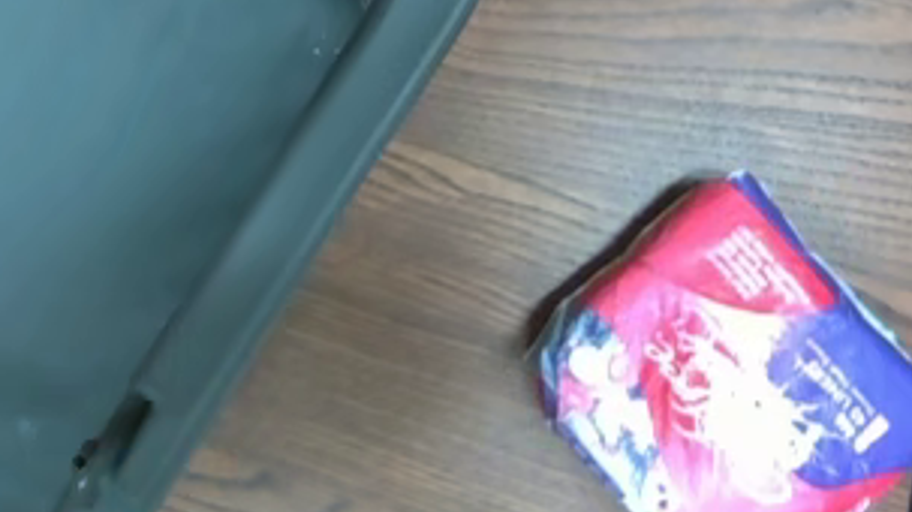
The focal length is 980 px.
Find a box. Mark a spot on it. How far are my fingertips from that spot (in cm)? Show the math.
Where the fingertips would meet: pixel (375, 472), depth ≈ 9.5 cm
Box: pixel (741, 393), depth ≈ 37.7 cm
Ahead = object depth - fingertip depth = 37.7 - 9.5 = 28.2 cm
Right of the fingertips ≈ 13.9 cm
Down from the fingertips ≈ 6.9 cm
Straight-line distance = sqrt(ahead^2 + right^2 + down^2) = sqrt(28.2^2 + 13.9^2 + 6.9^2) = 32.2 cm
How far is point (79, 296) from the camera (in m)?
0.445
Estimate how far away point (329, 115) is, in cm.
17.9
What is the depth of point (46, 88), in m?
0.453
